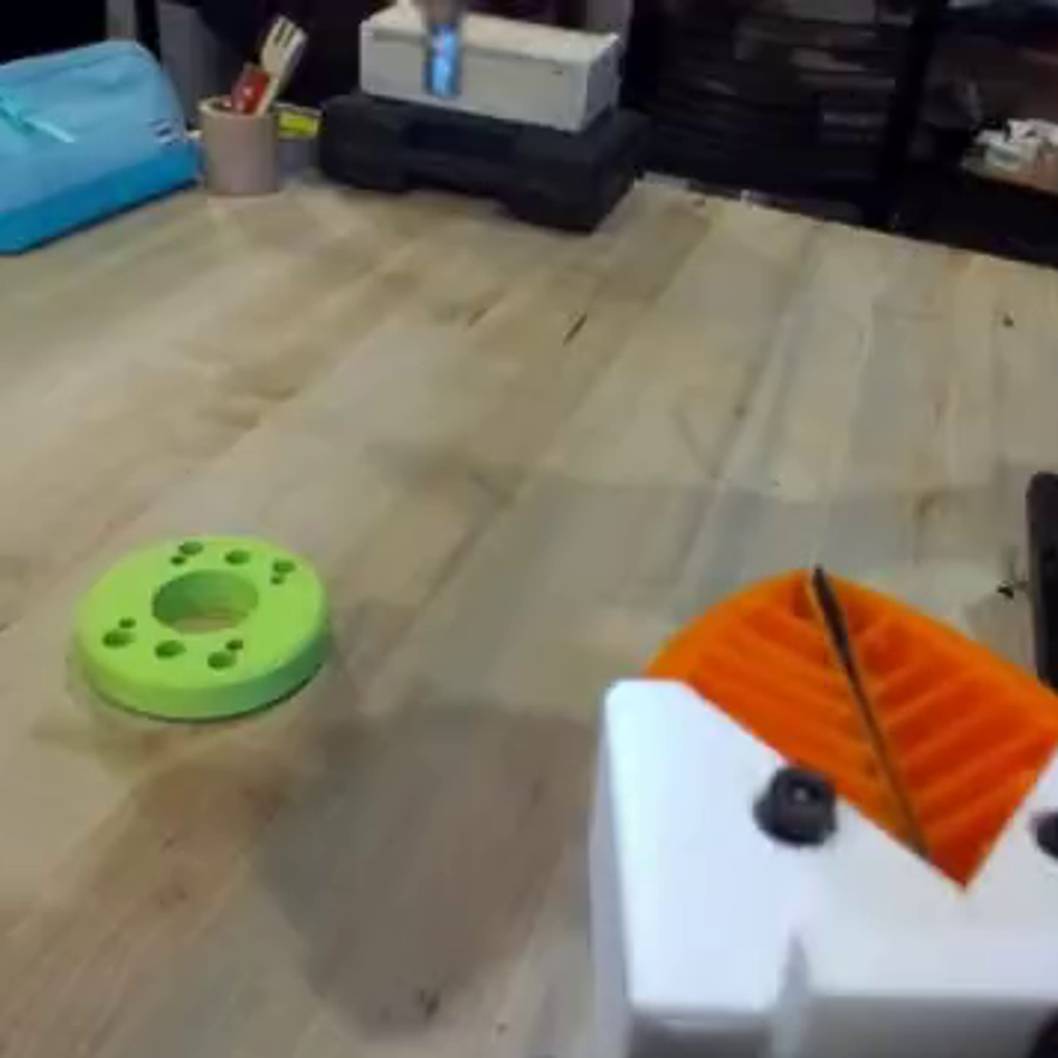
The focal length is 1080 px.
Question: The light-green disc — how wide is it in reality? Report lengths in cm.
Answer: 8.8 cm

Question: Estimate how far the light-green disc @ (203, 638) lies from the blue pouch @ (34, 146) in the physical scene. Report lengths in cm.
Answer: 46.5 cm

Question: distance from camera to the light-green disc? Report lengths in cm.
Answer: 38.6 cm

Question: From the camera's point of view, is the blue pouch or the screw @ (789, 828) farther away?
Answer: the blue pouch

